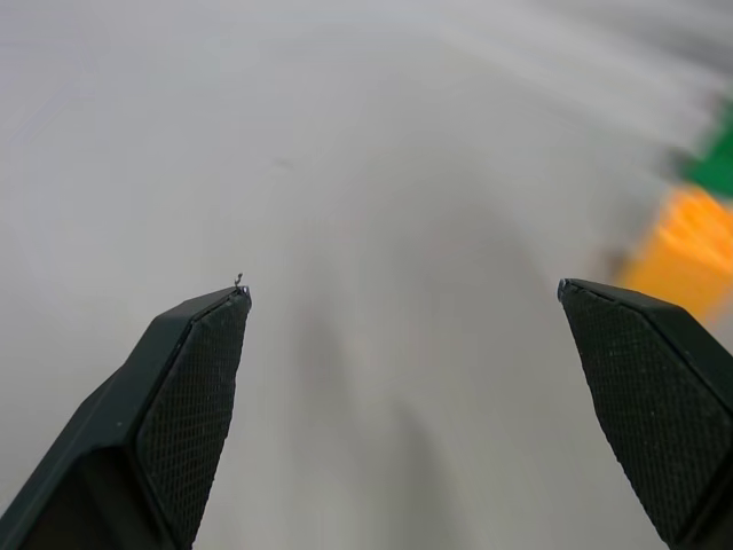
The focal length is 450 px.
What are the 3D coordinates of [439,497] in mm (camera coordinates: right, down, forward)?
(23, 70, 142)

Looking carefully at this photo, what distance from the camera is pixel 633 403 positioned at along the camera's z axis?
0.243 feet

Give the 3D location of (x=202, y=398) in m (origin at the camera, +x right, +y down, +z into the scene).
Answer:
(-0.027, 0.020, 0.073)

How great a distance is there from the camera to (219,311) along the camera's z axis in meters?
0.08

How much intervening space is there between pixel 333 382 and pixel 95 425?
0.385 ft

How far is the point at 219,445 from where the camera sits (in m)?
0.08

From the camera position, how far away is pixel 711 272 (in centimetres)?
15.9

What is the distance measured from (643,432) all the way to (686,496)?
0.036 feet

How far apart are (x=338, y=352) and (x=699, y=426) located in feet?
0.43

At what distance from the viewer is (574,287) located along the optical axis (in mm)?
98

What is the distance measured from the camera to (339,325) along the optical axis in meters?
0.19

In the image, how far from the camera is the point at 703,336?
67mm

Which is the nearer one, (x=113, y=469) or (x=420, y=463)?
(x=113, y=469)

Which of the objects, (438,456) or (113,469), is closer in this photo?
(113,469)

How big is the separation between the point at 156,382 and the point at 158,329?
1.2 cm

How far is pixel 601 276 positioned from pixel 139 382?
194 millimetres

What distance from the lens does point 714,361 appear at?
0.06 m

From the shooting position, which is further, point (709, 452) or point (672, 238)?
point (672, 238)

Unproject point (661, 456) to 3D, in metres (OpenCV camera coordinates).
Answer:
(0.044, 0.027, 0.067)

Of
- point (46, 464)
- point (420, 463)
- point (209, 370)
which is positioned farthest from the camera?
point (420, 463)

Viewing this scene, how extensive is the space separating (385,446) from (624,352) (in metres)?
0.10

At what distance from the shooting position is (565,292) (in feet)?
0.34

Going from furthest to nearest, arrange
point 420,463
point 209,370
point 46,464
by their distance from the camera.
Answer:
1. point 420,463
2. point 209,370
3. point 46,464
